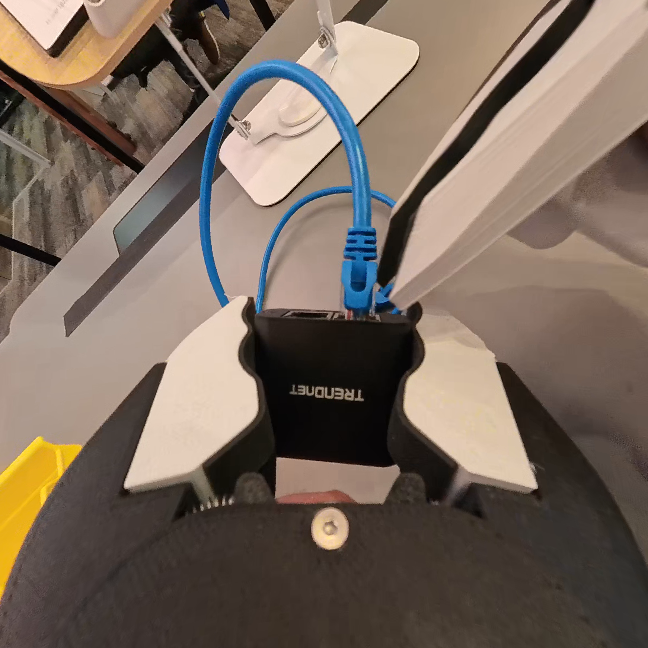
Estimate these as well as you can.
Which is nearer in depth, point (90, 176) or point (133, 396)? Point (133, 396)
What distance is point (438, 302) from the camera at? 21.2 centimeters
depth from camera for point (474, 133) 9.2 centimeters
